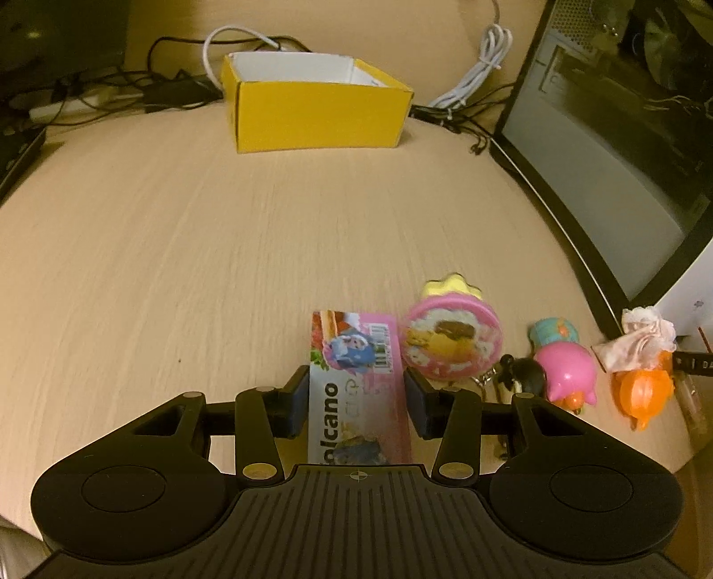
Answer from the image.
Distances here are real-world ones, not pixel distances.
The distance of the spot at pixel (442, 345) from the spot at pixel (609, 418) is about 17.1 centimeters.
From the lens, the spot at pixel (316, 117) is about 31.3 centimeters away.
The camera is separated from the spot at pixel (516, 272) by 26.6 centimeters.
The estimated depth of the spot at pixel (424, 224) from the camera is 28.4 centimeters.
The distance between the lens and the spot at pixel (530, 274) is 27.0 centimeters.
The spot at pixel (442, 345) lies at roughly 15.7 centimeters from the camera.
The distance between the lens and the spot at pixel (609, 418) is 18.3 centimeters.
Measured in 3D, the distance from the spot at pixel (530, 274) to the spot at pixel (316, 117) is 26.1 centimeters.
